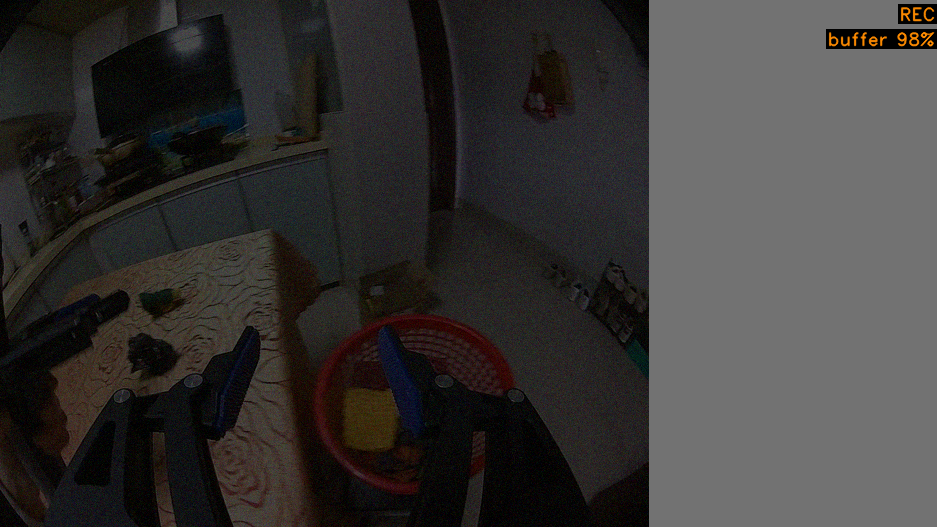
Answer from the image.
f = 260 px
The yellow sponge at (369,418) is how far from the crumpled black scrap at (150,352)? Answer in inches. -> 10.3in.
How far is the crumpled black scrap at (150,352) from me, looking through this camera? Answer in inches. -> 9.3in.
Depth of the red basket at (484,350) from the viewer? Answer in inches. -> 9.4in.
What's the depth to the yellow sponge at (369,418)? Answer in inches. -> 9.5in.
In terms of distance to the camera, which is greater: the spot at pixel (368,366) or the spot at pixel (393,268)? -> The spot at pixel (393,268).
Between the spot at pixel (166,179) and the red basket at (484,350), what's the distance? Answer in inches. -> 48.2in.
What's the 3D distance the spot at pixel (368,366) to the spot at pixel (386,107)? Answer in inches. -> 31.7in.
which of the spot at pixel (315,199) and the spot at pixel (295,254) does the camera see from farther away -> The spot at pixel (315,199).
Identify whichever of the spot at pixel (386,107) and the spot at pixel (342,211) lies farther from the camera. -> The spot at pixel (342,211).
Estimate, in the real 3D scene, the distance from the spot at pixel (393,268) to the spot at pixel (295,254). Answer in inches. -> 23.4in.
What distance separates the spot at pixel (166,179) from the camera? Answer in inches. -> 37.2in.
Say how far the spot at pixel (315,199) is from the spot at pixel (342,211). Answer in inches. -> 5.5in.
